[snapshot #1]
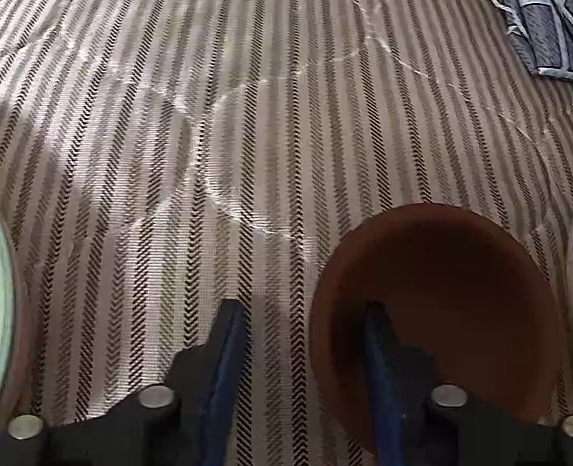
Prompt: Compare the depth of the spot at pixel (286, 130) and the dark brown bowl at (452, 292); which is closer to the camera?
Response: the dark brown bowl at (452, 292)

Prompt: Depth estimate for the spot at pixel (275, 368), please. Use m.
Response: 0.124 m

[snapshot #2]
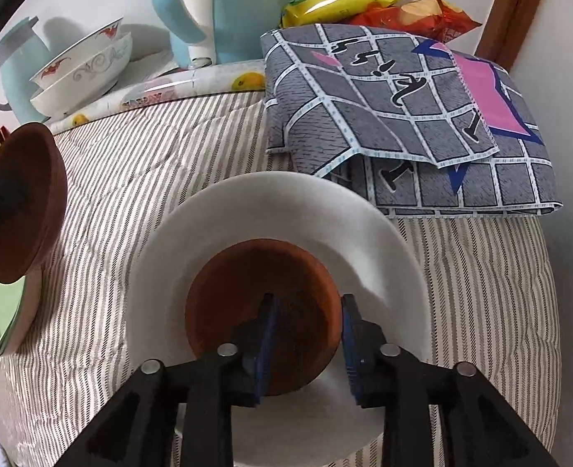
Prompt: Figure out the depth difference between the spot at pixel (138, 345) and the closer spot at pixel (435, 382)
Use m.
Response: 0.024 m

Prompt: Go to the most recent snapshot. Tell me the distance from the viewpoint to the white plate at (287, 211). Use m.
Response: 0.118 m

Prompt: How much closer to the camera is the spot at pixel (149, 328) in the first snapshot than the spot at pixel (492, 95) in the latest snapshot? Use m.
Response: 0.027 m

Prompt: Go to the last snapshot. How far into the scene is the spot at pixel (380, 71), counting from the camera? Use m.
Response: 0.167 m

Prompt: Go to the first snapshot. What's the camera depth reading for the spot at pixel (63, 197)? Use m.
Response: 0.136 m

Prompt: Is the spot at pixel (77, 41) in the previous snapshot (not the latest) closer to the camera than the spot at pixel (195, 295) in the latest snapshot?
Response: nope

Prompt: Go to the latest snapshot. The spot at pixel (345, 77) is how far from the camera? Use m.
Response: 0.159 m

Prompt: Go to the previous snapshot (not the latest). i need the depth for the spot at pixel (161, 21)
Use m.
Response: 0.174 m

